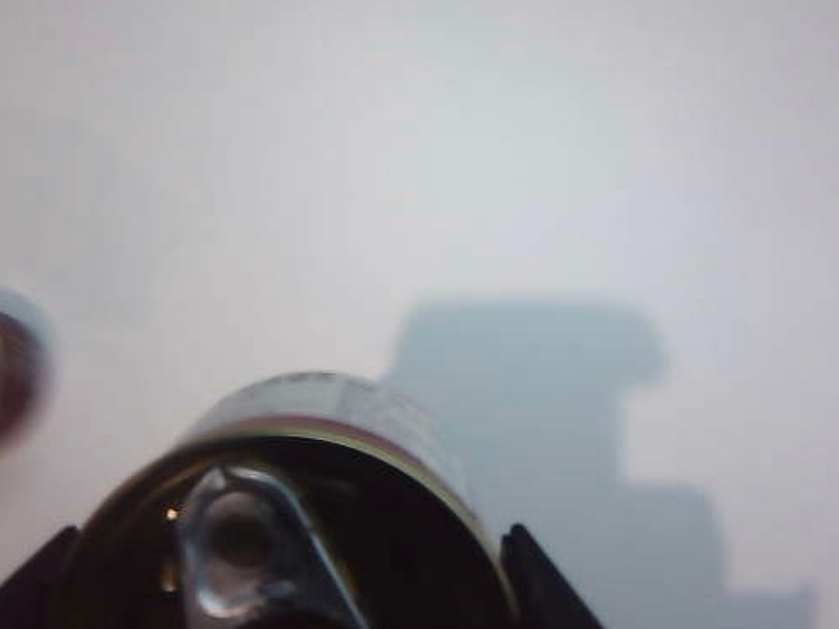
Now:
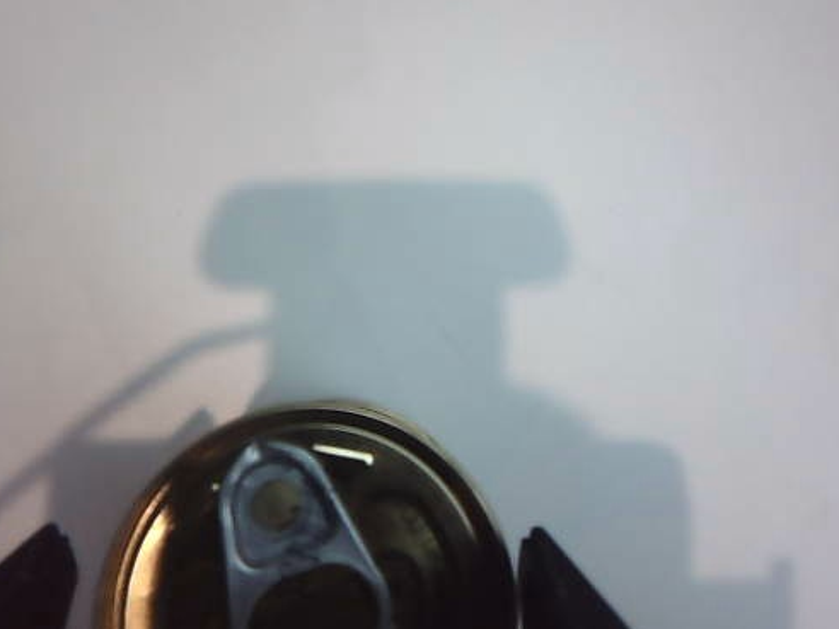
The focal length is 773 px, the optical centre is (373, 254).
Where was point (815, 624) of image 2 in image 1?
[267, 321]
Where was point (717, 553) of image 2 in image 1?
[201, 305]
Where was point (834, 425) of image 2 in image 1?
[251, 211]
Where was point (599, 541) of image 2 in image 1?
[133, 326]
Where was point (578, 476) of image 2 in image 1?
[114, 296]
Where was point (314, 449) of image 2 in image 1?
moved
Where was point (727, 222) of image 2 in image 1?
[166, 127]
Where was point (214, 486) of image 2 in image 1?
on the gripper
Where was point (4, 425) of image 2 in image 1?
out of view
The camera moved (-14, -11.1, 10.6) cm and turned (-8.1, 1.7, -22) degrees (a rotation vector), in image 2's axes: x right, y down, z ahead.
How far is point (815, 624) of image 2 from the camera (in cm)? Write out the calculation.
Same point in image 1: (267, 321)
Lens distortion: small
Without the rotation = (267, 321) rotated by (8.1, -1.7, 22) degrees = (247, 165)
Parallax in x = 247 - 815 = -568 px
Pixels from centre = 247 - 373 = -126 px
Depth = (focal length * move right - pixels from centre * move ahead) / parallax = (773 * (-14) - (-126) * 10.6) / (-568) = (-10822 - (-1335.6)) / (-568) = -9486.4 / (-568) = 16.7 cm
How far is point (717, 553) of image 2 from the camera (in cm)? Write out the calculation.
Same point in image 1: (201, 305)
Lens distortion: small
Without the rotation = (201, 305) rotated by (8.1, -1.7, 22) degrees = (190, 125)
Parallax in x = 190 - 717 = -527 px
Pixels from centre = 190 - 373 = -183 px
Depth = (focal length * move right - pixels from centre * move ahead) / parallax = (773 * (-14) - (-183) * 10.6) / (-527) = (-10822 - (-1939.8)) / (-527) = -8882.2 / (-527) = 16.9 cm
